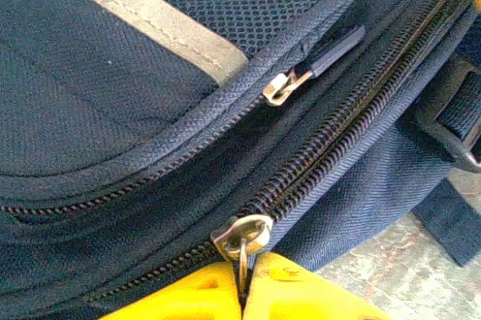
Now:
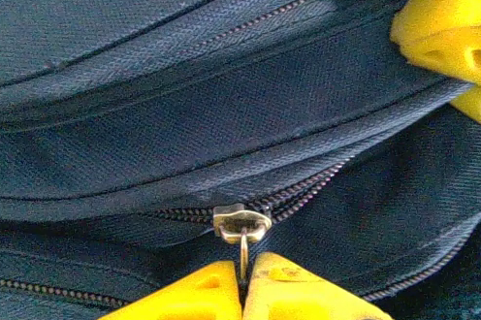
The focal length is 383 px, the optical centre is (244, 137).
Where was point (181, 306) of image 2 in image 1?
on the gripper
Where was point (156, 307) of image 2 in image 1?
on the gripper
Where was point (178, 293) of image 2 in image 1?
on the gripper
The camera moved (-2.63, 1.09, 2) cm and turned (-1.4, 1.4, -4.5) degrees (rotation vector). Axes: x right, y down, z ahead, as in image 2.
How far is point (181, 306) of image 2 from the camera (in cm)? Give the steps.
Same point in image 1: it moves with the camera, so can't triangulate
Estimated depth ≈ 7.1 cm
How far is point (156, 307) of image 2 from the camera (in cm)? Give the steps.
Same point in image 1: it moves with the camera, so can't triangulate
Estimated depth ≈ 6.9 cm
